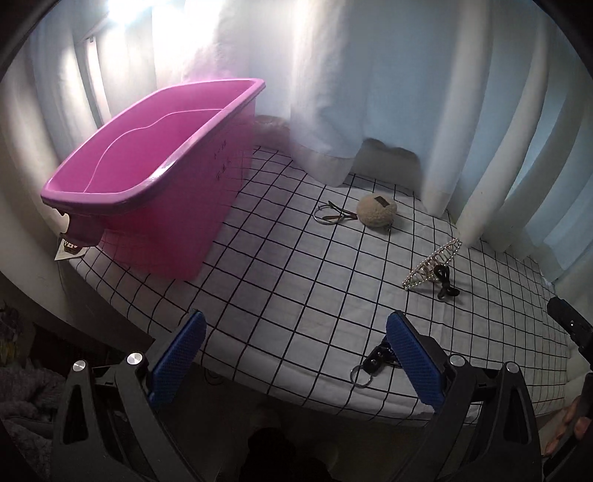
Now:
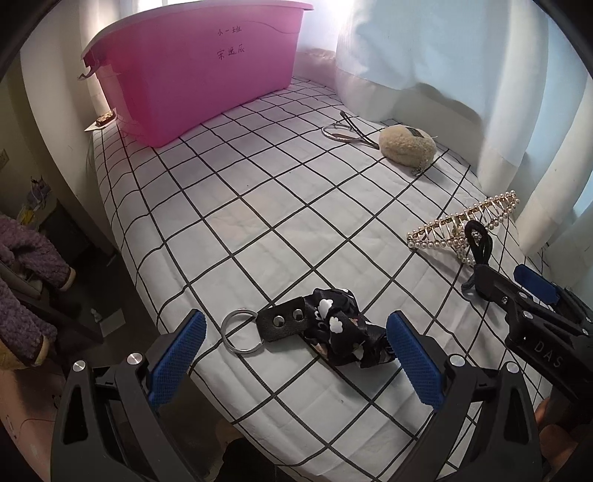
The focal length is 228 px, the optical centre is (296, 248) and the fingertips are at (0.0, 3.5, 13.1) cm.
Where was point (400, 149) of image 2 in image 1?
[377, 221]
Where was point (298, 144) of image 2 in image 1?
[308, 241]
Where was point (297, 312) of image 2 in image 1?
[378, 353]
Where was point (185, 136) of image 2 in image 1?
[209, 259]
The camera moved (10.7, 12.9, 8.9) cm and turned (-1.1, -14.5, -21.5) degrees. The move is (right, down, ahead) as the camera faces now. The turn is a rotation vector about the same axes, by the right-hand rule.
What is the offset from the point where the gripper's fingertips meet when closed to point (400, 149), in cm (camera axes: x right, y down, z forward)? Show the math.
Same point in image 1: (377, 221)
Lens distortion: too large to triangulate
Depth ≈ 22.1 cm
Right of the camera ≈ 11.7 cm
Down from the camera ≈ -11.2 cm
From the fingertips = (right, down, depth) - fingertips = (11.7, -11.2, 22.1) - (0.0, 3.5, 13.1) = (11.7, -14.7, 9.0) cm
Between the fingers? no
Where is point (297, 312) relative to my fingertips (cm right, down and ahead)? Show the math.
Same point in image 1: (378, 353)
Lens distortion: too large to triangulate
Depth ≈ 13.7 cm
Right of the camera = (x - centre x) · depth / focal length = (297 - 296) · 13.7 / 228 = 0.1 cm
Down from the camera = (y - centre y) · depth / focal length = (312 - 248) · 13.7 / 228 = 3.8 cm
From the fingertips = (right, down, depth) - fingertips = (0.1, 3.8, 13.7) - (0.0, 3.5, 13.1) = (0.1, 0.3, 0.6) cm
Between the fingers? maybe
